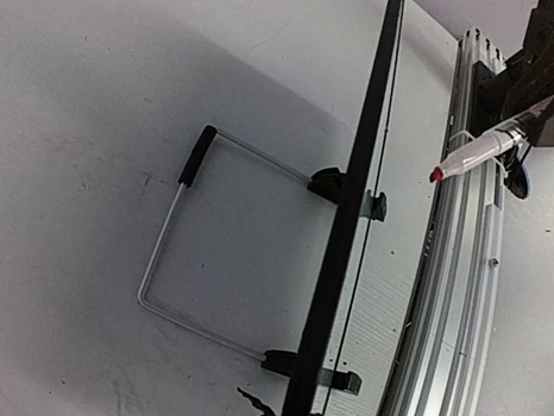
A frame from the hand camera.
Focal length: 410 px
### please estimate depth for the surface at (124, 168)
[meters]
0.283

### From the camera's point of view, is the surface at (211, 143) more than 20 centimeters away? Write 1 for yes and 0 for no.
1

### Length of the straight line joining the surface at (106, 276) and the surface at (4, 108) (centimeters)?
15.3

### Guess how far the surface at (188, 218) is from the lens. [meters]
0.291

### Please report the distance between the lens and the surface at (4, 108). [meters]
0.254

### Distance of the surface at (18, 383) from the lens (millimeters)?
197

